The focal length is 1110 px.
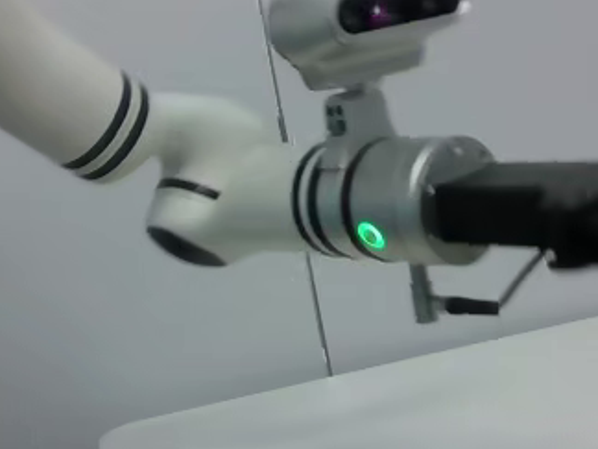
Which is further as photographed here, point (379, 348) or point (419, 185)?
point (379, 348)

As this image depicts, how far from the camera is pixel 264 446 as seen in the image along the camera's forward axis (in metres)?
0.749

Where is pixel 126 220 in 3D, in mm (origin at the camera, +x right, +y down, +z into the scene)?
(-135, -3, 877)

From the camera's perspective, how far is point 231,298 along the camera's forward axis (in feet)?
2.938

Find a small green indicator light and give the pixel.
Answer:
(366, 237)

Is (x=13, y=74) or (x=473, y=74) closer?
(x=13, y=74)

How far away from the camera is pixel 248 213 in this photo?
0.581 metres

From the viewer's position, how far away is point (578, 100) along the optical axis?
35.66 inches

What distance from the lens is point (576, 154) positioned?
2.994 feet

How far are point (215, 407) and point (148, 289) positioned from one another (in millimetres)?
108

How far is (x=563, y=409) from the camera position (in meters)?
0.714

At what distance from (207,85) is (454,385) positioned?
296 millimetres

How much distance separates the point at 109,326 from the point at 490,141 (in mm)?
339

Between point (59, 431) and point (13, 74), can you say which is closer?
point (13, 74)

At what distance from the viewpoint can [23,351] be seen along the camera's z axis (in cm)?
88.1

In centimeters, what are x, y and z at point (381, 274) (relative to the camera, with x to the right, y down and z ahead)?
(6.7, 4.1, 90.7)

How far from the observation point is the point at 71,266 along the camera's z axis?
87.7 cm

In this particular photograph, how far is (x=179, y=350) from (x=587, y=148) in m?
0.369
